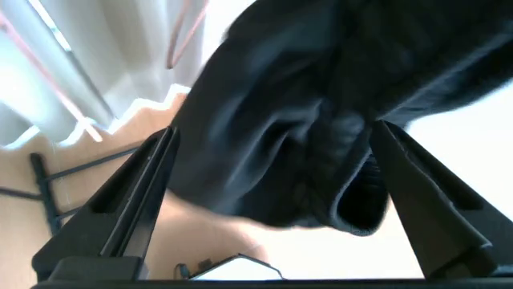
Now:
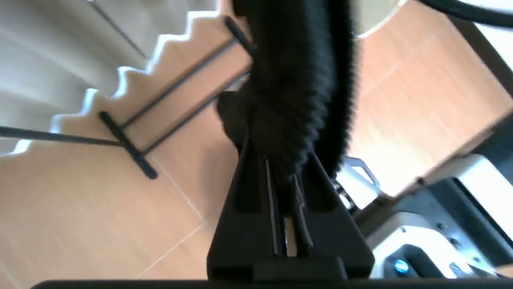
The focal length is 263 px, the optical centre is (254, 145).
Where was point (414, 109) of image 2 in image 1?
[367, 241]
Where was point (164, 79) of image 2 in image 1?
[124, 140]
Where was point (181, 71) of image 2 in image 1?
[145, 138]
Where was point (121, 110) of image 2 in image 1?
[61, 158]
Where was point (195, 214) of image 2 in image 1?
out of view
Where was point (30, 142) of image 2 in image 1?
out of view
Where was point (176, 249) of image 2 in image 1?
out of view
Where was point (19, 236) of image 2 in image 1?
out of view
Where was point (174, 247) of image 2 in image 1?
out of view
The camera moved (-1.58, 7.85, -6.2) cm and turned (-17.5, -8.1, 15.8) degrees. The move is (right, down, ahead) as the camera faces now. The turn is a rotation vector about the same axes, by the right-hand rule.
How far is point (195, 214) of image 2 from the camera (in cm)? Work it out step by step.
Same point in image 1: out of view, so can't triangulate
Estimated depth: about 127.8 cm
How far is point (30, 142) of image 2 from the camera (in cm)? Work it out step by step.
Same point in image 1: out of view, so can't triangulate
Estimated depth: about 124.7 cm
